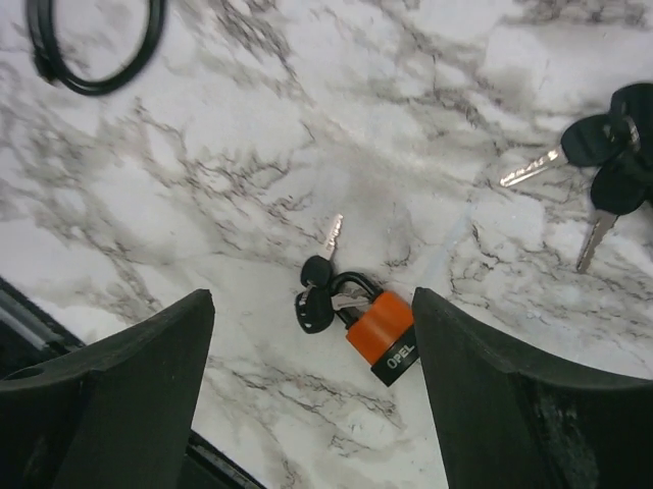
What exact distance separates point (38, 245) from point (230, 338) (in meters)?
0.22

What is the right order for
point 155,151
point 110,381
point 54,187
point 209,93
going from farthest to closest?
point 54,187 → point 155,151 → point 209,93 → point 110,381

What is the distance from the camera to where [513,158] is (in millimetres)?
231

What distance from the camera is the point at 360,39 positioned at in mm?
257

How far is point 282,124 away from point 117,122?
0.15m

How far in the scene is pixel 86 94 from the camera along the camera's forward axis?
0.34m

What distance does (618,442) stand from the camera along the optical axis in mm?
49

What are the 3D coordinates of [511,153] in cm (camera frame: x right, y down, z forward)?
(10.6, -5.4, 23.1)

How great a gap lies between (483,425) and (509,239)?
6.86 inches

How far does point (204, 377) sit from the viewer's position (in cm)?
31.7

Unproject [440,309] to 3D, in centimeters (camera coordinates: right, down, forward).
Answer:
(3.3, 1.8, 11.8)

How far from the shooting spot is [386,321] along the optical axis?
0.24 m

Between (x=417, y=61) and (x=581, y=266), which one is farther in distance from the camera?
(x=417, y=61)

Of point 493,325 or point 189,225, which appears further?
point 189,225

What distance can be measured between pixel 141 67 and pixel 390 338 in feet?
0.92

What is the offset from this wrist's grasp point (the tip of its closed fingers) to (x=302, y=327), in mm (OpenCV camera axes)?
(-11, 33, 113)

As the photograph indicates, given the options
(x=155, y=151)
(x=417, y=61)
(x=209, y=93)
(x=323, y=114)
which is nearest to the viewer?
(x=417, y=61)

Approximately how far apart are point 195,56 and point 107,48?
8.9 cm

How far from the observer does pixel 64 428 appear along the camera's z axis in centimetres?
6.6

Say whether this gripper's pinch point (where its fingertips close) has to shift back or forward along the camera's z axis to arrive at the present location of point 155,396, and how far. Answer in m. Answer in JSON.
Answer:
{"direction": "back", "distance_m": 0.050}

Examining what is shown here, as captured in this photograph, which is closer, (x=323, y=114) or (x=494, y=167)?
(x=494, y=167)

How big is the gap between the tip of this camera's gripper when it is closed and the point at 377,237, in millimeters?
122

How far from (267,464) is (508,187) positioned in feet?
0.85

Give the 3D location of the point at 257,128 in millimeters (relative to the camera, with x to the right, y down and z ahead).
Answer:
(-51, -84, 286)

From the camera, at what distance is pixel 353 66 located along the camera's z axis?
0.26 metres

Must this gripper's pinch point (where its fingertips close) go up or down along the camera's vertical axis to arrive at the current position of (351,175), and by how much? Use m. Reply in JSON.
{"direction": "up", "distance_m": 0.067}

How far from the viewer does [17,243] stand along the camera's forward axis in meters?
0.38
